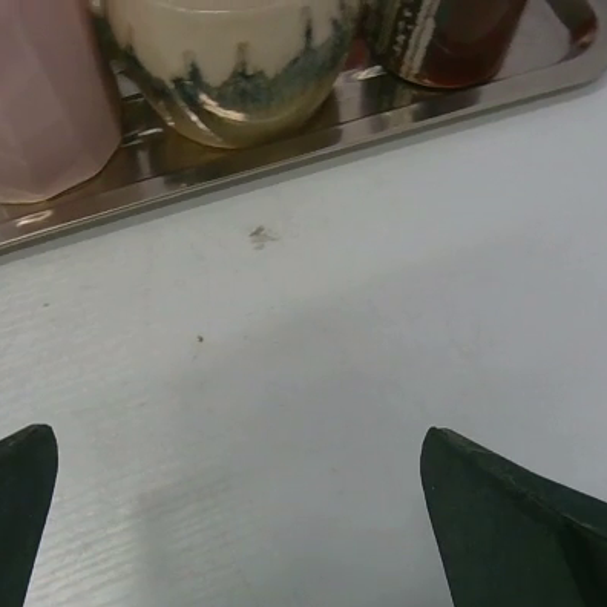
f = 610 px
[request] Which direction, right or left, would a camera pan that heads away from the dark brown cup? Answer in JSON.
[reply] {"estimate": "left"}
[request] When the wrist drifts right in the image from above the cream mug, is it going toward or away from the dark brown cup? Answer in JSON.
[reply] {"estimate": "toward"}
